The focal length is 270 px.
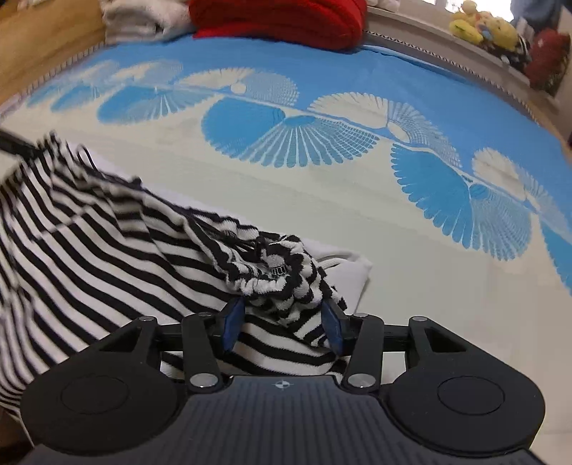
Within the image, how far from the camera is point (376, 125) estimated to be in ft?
1.299

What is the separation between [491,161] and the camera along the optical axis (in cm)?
37.5

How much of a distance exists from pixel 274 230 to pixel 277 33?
758mm

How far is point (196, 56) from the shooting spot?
58.5 centimetres

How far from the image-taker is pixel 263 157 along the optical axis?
33.0 cm

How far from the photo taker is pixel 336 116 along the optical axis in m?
0.403

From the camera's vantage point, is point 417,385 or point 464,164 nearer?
point 417,385

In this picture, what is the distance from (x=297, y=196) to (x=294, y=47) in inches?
25.34

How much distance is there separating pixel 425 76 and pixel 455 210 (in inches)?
23.22

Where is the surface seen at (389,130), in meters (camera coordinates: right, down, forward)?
(0.172, -0.181, 0.388)

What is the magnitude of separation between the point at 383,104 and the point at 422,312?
15.95 inches

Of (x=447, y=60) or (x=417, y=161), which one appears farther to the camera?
(x=447, y=60)

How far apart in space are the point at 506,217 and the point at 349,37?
66.4 centimetres

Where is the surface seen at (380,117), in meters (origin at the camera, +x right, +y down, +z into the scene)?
(0.169, -0.217, 0.413)

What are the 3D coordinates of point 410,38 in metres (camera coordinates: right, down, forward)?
(0.561, -0.900, 0.838)

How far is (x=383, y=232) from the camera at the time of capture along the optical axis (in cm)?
26.3

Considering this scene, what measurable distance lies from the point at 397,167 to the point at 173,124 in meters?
0.344

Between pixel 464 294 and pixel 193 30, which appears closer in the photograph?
pixel 464 294

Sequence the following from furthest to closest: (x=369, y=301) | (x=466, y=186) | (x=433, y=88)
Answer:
(x=433, y=88)
(x=466, y=186)
(x=369, y=301)

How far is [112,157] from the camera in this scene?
32.5cm

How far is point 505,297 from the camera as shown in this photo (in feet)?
0.722

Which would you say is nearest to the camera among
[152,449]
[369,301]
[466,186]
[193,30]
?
[152,449]

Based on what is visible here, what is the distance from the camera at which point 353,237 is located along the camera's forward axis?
258mm
